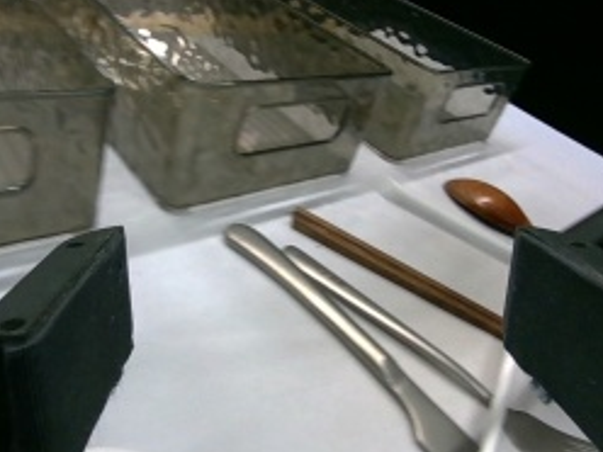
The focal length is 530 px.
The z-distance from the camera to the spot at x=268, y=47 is 41.4 centimeters.
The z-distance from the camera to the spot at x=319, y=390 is 22.2 centimeters.
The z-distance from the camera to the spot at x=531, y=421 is 24.1 centimeters.
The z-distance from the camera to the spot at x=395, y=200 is 36.6 centimeters.
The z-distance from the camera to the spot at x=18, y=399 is 6.2 centimeters.
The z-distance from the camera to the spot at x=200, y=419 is 19.5 centimeters.
